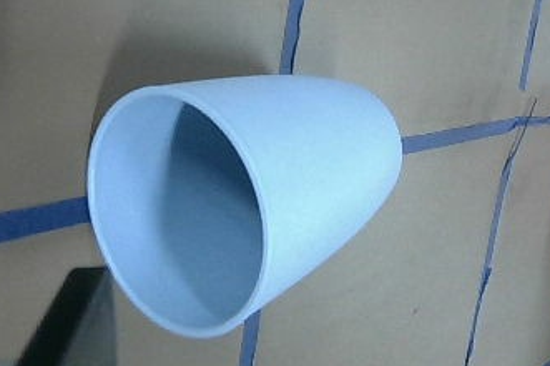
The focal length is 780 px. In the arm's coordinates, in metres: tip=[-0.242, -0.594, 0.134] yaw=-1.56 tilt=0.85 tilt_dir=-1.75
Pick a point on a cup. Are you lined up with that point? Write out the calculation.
Cup: pixel (230, 185)
Going straight down, the gripper lands at: (23, 118)
Error right in the picture ≈ 0.075 m
Error up in the picture ≈ -0.049 m
Picture right, in the arm's axes = (cos(yaw), sin(yaw)) = (cos(-1.56), sin(-1.56)) = (0.011, -1.000)
Picture up, in the arm's axes = (-sin(yaw), cos(yaw)) = (1.000, 0.011)
Move = error right × picture right + error up × picture up = 0.075 × (0.011, -1.000) + (-0.049) × (1.000, 0.011) = (-0.048, -0.076) m
Target = tip + move = (-0.242, -0.594) + (-0.048, -0.076) = (-0.290, -0.670) m
Distance to move = √((-0.048)² + (-0.076)²) = 0.090 m
Lined up (within 0.02 m)? 0.090 ≥ 0.02, so no
